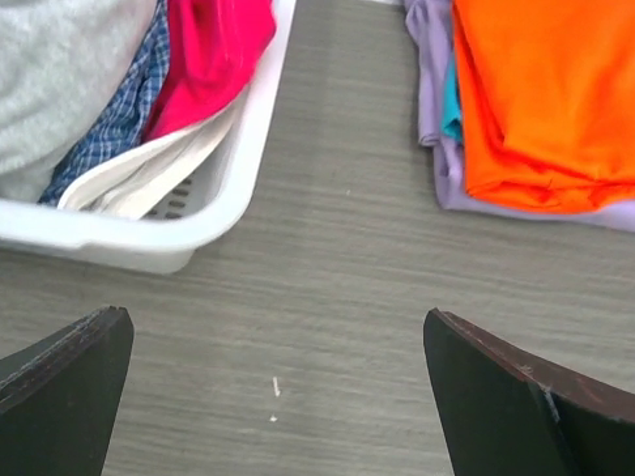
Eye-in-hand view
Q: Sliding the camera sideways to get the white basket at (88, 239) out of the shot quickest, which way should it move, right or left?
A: Right
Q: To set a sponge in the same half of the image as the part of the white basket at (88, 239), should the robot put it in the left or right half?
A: Left
